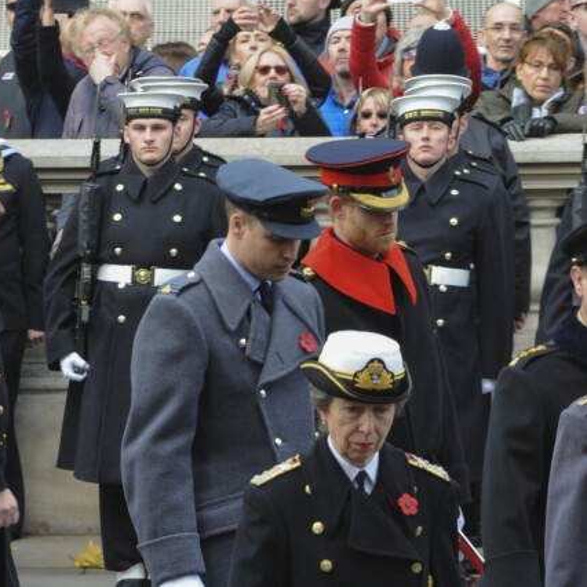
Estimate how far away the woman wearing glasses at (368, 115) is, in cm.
2092.2
